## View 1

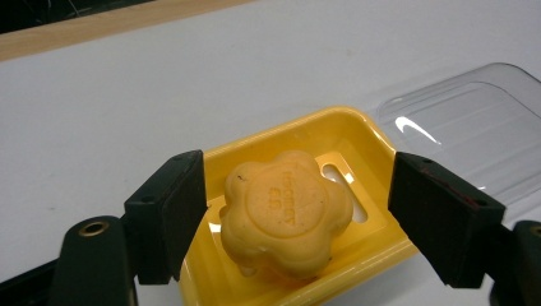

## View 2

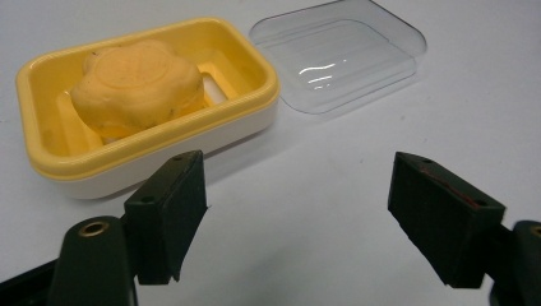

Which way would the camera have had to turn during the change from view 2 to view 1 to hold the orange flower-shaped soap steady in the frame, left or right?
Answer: Right.
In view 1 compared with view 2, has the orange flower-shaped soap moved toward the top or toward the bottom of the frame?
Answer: Toward the bottom.
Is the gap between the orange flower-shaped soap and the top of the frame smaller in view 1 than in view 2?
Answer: No.
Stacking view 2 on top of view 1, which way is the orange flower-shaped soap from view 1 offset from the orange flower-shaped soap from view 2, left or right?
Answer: Right.
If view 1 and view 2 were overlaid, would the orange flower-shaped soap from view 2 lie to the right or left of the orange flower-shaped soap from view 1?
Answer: Left.
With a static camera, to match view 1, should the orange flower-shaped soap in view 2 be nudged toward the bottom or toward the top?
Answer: Toward the bottom.
